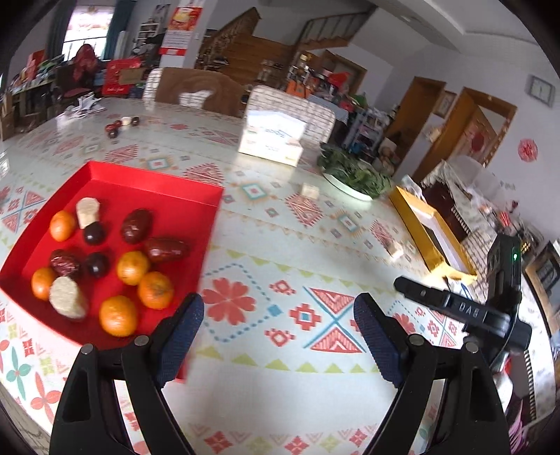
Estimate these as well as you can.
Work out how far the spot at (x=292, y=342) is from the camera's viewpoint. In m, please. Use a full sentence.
The spot at (x=292, y=342) lies at roughly 0.20 m from the camera.
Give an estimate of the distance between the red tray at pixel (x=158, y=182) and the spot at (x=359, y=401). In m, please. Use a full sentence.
The Euclidean distance from the red tray at pixel (x=158, y=182) to the spot at (x=359, y=401) measures 0.37 m.
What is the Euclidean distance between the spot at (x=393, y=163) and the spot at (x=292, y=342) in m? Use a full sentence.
A straight line from the spot at (x=393, y=163) to the spot at (x=292, y=342) would be 3.71 m long.
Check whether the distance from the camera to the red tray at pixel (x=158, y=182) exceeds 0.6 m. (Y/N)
N
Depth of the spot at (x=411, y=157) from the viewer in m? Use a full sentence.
The spot at (x=411, y=157) lies at roughly 2.65 m from the camera.
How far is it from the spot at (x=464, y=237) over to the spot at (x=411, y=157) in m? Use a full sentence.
The vector from the spot at (x=464, y=237) to the spot at (x=411, y=157) has a length of 2.02 m.
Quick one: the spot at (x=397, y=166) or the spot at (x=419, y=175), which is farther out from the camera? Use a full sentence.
Of the spot at (x=419, y=175) and the spot at (x=397, y=166), the one with the larger depth is the spot at (x=397, y=166).
